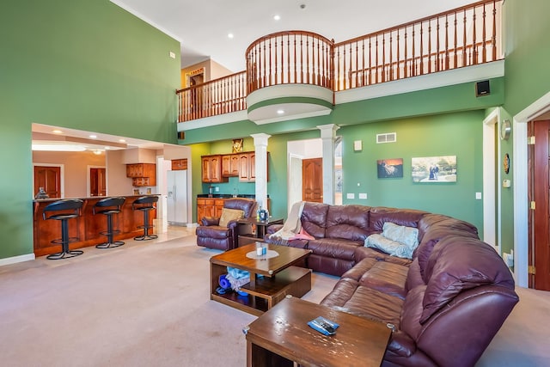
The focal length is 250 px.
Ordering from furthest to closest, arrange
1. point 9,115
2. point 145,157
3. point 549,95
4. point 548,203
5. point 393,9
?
point 145,157
point 393,9
point 9,115
point 548,203
point 549,95

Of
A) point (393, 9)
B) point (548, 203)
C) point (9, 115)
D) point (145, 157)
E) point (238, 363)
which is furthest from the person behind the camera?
point (145, 157)

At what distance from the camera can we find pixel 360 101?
15.5ft

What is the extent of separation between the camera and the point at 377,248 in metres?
3.31

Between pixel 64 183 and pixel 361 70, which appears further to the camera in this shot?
pixel 64 183

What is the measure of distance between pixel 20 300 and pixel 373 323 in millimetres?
3736

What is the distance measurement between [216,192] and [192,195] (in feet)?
2.62

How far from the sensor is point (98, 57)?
549cm

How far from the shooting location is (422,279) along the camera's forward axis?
1885mm

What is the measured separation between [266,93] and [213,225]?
2.81 m

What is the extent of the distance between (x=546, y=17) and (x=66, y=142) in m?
8.55

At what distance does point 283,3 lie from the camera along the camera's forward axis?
224 inches

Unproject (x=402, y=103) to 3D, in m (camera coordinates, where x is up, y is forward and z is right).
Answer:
(1.36, 4.34, 2.18)

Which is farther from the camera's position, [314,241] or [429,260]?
[314,241]

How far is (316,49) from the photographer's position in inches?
200

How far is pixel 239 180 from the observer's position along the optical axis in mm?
7699

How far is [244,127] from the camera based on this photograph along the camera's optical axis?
6.07 m

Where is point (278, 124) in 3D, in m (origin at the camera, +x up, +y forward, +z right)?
(1.34, 5.73, 0.09)

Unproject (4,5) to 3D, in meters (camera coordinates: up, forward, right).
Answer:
(2.96, 4.23, -4.49)

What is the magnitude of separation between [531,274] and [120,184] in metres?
10.2

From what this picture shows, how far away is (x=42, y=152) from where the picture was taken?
27.1 ft

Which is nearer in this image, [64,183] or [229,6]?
[229,6]

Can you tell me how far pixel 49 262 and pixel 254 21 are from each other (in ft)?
21.8
